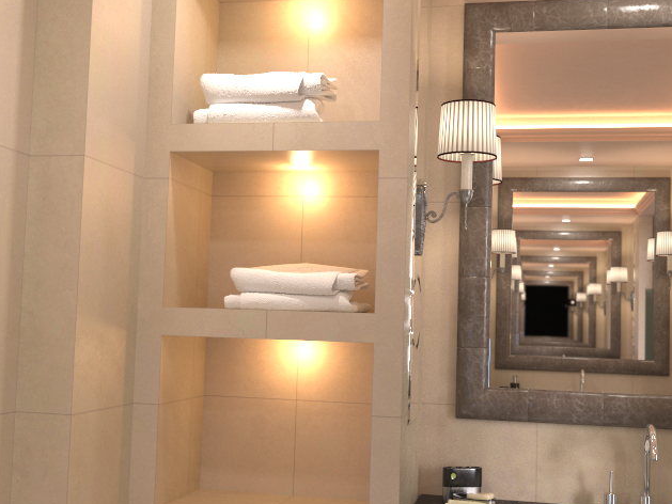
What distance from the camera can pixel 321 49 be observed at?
3025 millimetres

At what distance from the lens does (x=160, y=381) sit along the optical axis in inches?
105

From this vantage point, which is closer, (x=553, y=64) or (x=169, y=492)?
(x=169, y=492)

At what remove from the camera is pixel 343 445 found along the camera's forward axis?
2.91 meters

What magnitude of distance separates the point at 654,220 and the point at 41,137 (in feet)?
5.87

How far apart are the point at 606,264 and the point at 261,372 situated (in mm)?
1115

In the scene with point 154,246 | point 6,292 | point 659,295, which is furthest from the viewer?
point 659,295

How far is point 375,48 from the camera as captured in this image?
9.80 ft

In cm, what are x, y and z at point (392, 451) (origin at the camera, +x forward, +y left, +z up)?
(251, -15, -53)

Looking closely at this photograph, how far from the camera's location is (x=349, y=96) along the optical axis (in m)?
2.99

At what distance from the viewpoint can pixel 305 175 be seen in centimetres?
300

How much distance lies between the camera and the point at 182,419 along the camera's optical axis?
2829 millimetres

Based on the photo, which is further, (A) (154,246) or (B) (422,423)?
(B) (422,423)

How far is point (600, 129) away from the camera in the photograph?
115 inches

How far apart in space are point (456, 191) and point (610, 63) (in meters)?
0.61

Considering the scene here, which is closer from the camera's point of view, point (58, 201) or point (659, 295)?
point (58, 201)

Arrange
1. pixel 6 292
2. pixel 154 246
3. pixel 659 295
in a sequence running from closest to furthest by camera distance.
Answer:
pixel 6 292
pixel 154 246
pixel 659 295

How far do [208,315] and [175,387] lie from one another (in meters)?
0.28

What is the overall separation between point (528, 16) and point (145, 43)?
1.19 m

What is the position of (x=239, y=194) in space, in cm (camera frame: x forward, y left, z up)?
(304, 31, 18)

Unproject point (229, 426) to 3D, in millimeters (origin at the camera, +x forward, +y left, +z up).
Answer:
(2988, 338, -552)

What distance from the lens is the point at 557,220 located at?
294 cm

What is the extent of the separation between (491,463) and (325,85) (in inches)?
49.7
